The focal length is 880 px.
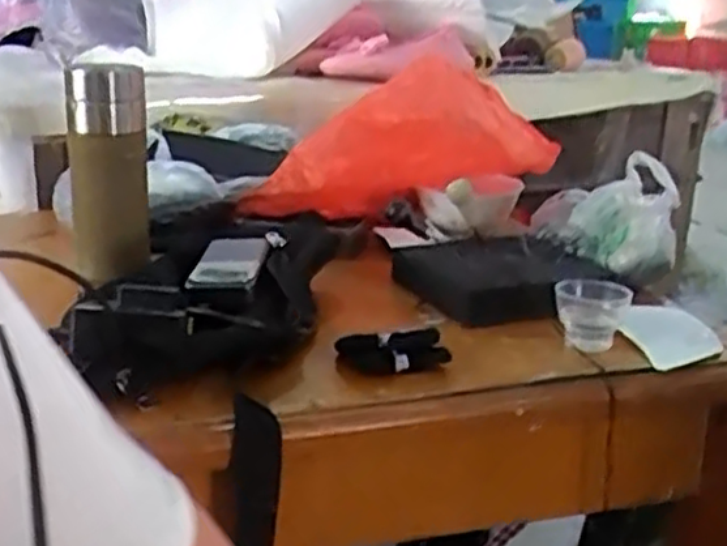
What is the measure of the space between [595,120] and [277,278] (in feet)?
2.431

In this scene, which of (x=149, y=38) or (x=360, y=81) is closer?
(x=360, y=81)

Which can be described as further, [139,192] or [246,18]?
[246,18]

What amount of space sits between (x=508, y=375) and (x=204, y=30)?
32.28 inches

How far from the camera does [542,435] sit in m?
0.602

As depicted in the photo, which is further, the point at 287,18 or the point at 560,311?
the point at 287,18

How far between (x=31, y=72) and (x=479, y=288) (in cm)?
94.2

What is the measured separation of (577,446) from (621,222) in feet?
0.824

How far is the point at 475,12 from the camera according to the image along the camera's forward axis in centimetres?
126.4

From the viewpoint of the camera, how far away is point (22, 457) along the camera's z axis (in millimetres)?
262

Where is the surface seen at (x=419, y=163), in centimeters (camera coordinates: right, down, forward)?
(6.1, -11.9, 95.7)

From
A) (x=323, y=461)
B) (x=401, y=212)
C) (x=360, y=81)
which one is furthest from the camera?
(x=360, y=81)

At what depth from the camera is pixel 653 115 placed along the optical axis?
4.864ft

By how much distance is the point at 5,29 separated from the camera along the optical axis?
1762mm

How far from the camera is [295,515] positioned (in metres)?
0.649

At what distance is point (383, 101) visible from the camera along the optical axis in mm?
918

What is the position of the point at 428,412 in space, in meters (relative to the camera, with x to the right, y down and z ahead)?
(0.043, 0.093, 0.586)

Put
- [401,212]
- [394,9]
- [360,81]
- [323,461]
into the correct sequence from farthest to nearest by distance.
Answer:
[394,9] > [360,81] > [401,212] > [323,461]

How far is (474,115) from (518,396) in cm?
37.3

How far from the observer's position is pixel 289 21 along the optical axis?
1.154 meters

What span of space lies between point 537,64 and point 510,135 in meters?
0.591

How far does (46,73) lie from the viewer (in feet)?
4.426

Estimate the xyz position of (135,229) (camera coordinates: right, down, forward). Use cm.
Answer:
(-20.9, -4.0, 80.1)
